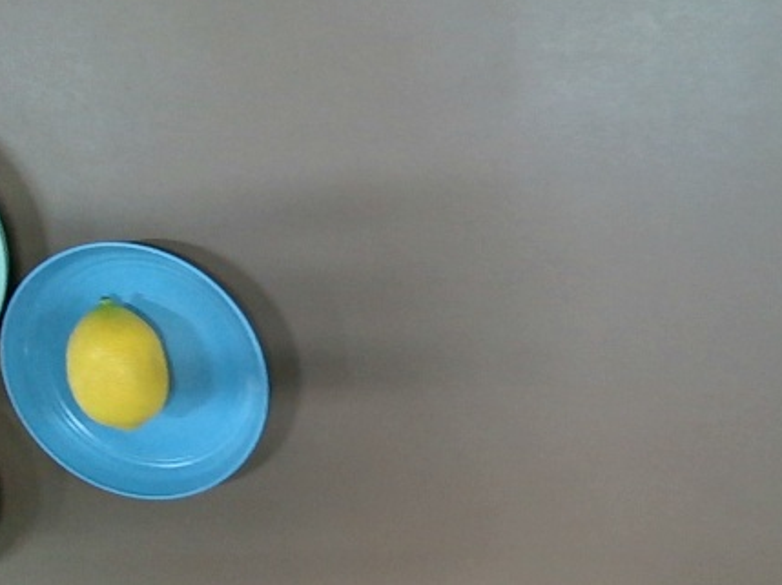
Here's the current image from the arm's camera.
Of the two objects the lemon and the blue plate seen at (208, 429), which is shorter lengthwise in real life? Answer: the lemon
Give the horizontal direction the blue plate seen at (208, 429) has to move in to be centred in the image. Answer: right
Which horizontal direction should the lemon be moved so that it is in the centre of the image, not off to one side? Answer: right
